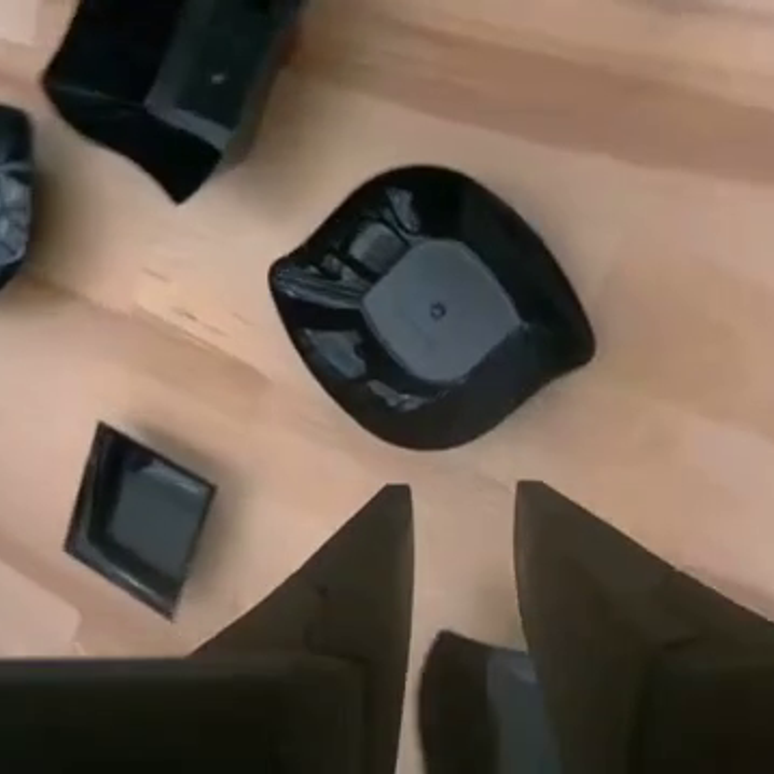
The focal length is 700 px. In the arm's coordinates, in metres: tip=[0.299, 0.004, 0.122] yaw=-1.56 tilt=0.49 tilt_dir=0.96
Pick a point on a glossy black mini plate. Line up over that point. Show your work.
Glossy black mini plate: at (143, 499)
Going straight down, the gripper lands at: (590, 417)
Offset right in the picture: about -0.180 m
Offset up in the picture: about -0.042 m
Picture right, in the arm's axes = (cos(yaw), sin(yaw)) = (cos(-1.56), sin(-1.56)) = (0.011, -1.000)
Picture up, in the arm's axes = (-sin(yaw), cos(yaw)) = (1.000, 0.011)
Move = offset right * picture right + offset up * picture up = -0.180 * (0.011, -1.000) + (-0.042) * (1.000, 0.011) = (-0.044, 0.180) m
Target = tip + move = (0.299, 0.004) + (-0.044, 0.180) = (0.255, 0.184) m
Length of the move = sqrt((-0.044)^2 + 0.180^2) = 0.185 m
Lined up before the move (within 0.02 m)? 0.185 >= 0.02, so no
